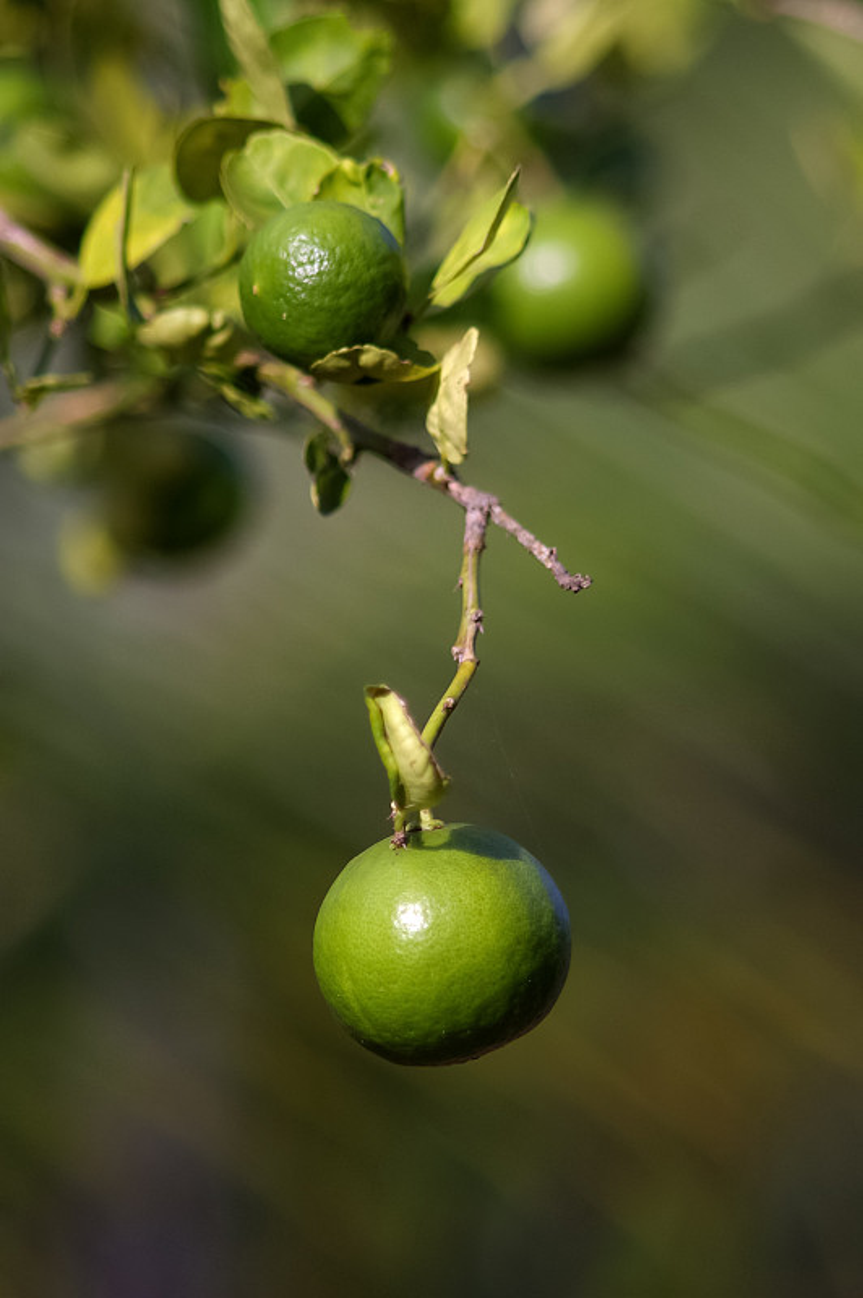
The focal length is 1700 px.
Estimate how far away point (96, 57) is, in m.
0.46
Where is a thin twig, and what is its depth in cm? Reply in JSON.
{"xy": [411, 466], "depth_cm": 33.0}
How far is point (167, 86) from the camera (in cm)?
49.1
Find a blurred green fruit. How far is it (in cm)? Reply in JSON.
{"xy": [571, 284], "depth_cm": 47.7}
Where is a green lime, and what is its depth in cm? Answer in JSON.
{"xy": [443, 945], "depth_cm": 31.3}
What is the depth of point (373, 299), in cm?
32.8
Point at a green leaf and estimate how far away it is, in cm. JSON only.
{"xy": [482, 245], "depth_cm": 32.4}
